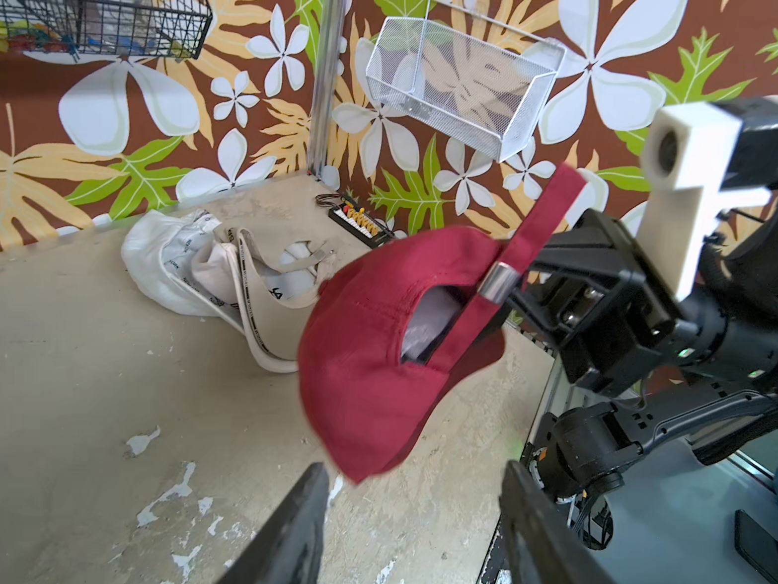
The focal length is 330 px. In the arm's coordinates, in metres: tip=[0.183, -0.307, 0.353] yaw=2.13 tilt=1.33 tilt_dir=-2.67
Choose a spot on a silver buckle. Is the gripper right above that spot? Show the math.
Silver buckle: at (497, 281)
Where the gripper would land: below the image
Offset right in the image ≈ 0.045 m
Offset up in the image ≈ 0.102 m
Image right, in the arm's axes = (cos(yaw), sin(yaw)) = (cos(2.13), sin(2.13)) = (-0.531, 0.848)
Image up, in the arm's axes = (-sin(yaw), cos(yaw)) = (-0.848, -0.531)
Move = offset right · image right + offset up · image up = 0.045 · (-0.531, 0.848) + 0.102 · (-0.848, -0.531) = (-0.110, -0.016) m
Goal = tip + move = (0.183, -0.307) + (-0.110, -0.016) = (0.073, -0.323) m
Distance to move = √((-0.110)² + (-0.016)²) = 0.111 m
Lined up (within 0.02 m)? 0.111 ≥ 0.02, so no
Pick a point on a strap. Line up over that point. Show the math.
Strap: at (537, 226)
Where the gripper would land: below the image
Offset right in the image ≈ 0.059 m
Offset up in the image ≈ 0.119 m
Image right, in the arm's axes = (cos(yaw), sin(yaw)) = (cos(2.13), sin(2.13)) = (-0.531, 0.848)
Image up, in the arm's axes = (-sin(yaw), cos(yaw)) = (-0.848, -0.531)
Move = offset right · image right + offset up · image up = 0.059 · (-0.531, 0.848) + 0.119 · (-0.848, -0.531) = (-0.132, -0.013) m
Goal = tip + move = (0.183, -0.307) + (-0.132, -0.013) = (0.051, -0.320) m
Distance to move = √((-0.132)² + (-0.013)²) = 0.133 m
Lined up already (within 0.02 m)? 0.133 ≥ 0.02, so no
